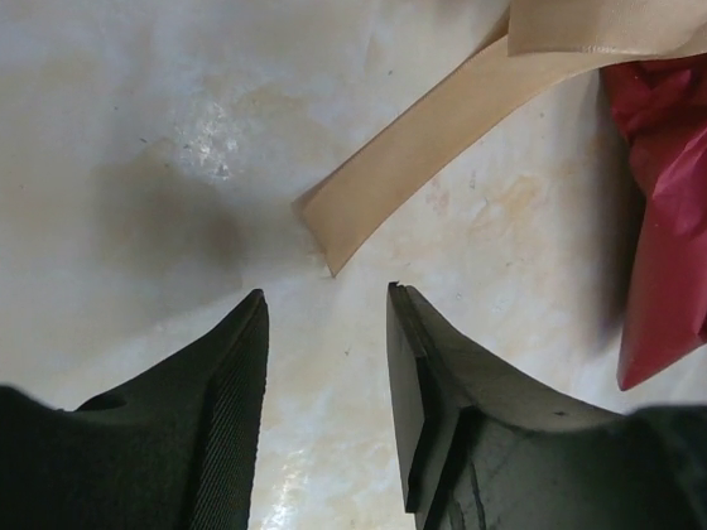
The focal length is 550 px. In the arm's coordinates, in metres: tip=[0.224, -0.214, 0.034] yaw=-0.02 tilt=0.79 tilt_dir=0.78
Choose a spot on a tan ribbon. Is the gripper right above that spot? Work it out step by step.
Tan ribbon: pixel (620, 0)
Where the gripper would land: (292, 270)
Offset right in the image ≈ 0.051 m
Offset up in the image ≈ 0.076 m
Image right, in the arm's axes = (cos(yaw), sin(yaw)) = (cos(-0.02), sin(-0.02)) = (1.000, -0.020)
Image up, in the arm's axes = (-sin(yaw), cos(yaw)) = (0.020, 1.000)
Move = offset right × image right + offset up × image up = 0.051 × (1.000, -0.020) + 0.076 × (0.020, 1.000) = (0.053, 0.075) m
Target = tip + move = (0.224, -0.214) + (0.053, 0.075) = (0.277, -0.139) m
Length of the move = √(0.053² + 0.075²) = 0.092 m
Lined up (within 0.02 m)? 0.092 ≥ 0.02, so no
